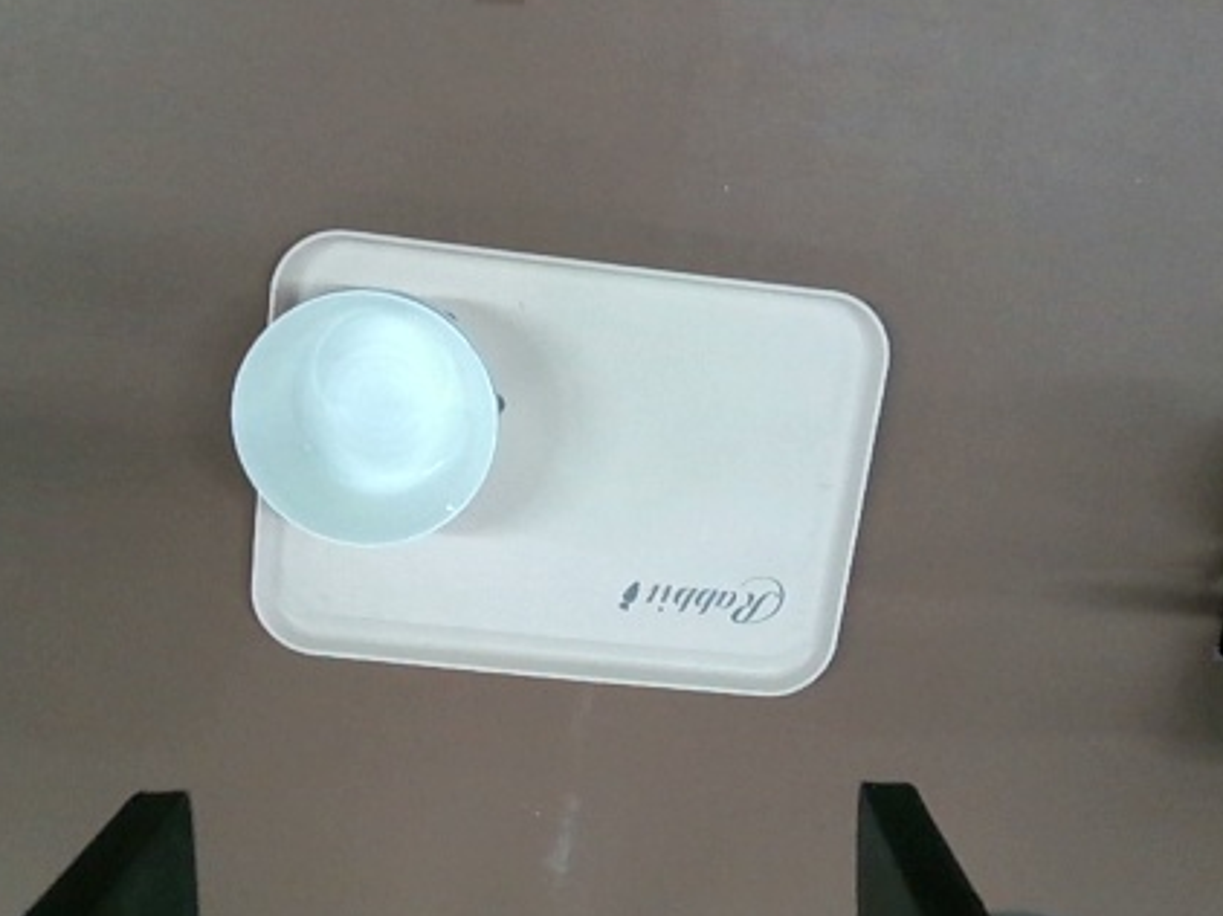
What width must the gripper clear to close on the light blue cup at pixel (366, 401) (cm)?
11.9 centimeters
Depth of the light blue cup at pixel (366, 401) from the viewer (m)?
0.548 meters
